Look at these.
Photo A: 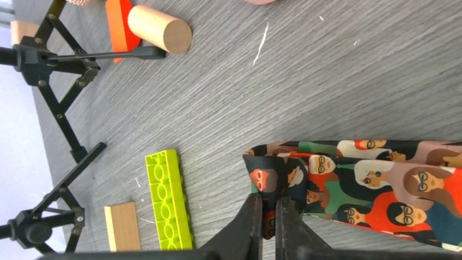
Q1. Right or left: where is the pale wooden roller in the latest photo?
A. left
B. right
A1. A

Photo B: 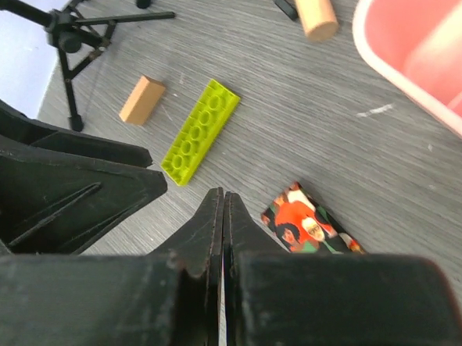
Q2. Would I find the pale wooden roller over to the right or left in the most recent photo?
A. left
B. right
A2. B

